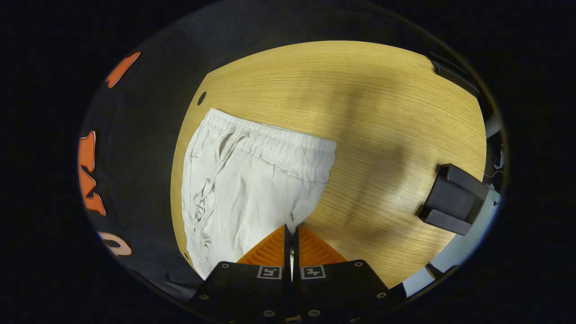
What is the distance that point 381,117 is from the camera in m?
0.112

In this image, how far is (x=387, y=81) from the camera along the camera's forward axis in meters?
0.106

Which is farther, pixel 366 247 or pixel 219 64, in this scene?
pixel 219 64

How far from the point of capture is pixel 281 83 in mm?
187

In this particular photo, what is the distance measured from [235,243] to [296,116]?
0.219 meters

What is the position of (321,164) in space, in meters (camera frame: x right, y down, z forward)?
(0.032, -0.001, 0.139)

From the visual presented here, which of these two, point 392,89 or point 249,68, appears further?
point 249,68

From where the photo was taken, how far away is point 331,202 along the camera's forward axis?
13.2 cm

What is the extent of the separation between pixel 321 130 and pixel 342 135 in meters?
0.024

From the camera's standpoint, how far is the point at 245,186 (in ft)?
0.590

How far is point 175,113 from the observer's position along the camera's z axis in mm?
409

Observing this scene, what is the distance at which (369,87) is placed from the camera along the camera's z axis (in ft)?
0.389

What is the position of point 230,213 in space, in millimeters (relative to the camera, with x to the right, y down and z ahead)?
(-85, 79, 188)

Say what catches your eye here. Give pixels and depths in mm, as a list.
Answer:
- table [360, 112]: 125 mm
- trousers [242, 193]: 181 mm
- elastic waistband [274, 144]: 167 mm

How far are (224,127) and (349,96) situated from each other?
20.9 centimetres

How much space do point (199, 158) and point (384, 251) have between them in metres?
0.359

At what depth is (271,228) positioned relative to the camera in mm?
151

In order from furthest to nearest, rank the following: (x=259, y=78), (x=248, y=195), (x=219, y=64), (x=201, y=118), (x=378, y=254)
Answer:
(x=219, y=64) > (x=201, y=118) > (x=259, y=78) > (x=248, y=195) > (x=378, y=254)
